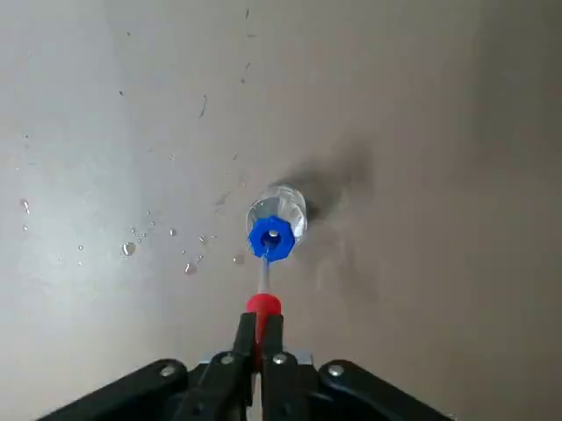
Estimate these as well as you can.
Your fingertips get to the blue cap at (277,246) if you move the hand 0.5 cm right, 1.5 cm up and 11.3 cm forward.
